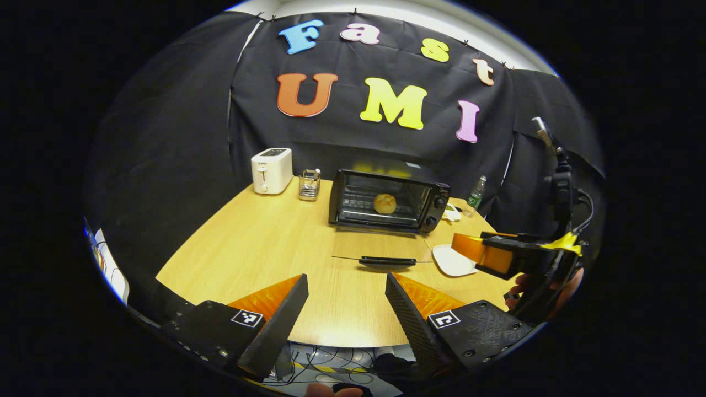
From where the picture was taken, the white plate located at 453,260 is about 41.3 centimeters away.
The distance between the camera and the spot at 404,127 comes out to 80.3 centimeters.
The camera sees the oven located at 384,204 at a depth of 51.2 centimeters.
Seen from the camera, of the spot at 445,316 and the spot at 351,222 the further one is the spot at 351,222.
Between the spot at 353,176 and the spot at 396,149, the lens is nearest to the spot at 353,176.
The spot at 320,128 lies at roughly 78.6 centimeters from the camera.
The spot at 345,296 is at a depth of 30.1 centimeters.
